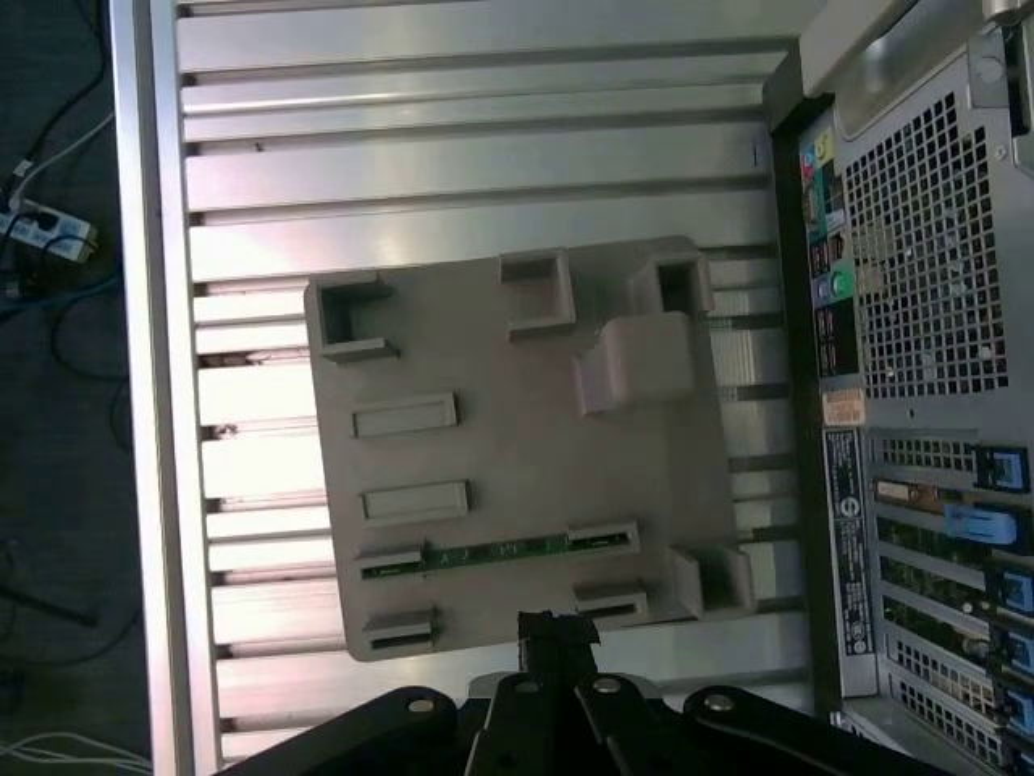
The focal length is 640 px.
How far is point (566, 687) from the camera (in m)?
0.12
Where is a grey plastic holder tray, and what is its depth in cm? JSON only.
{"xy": [522, 437], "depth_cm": 34.5}
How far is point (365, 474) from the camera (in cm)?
34.1
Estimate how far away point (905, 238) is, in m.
0.26
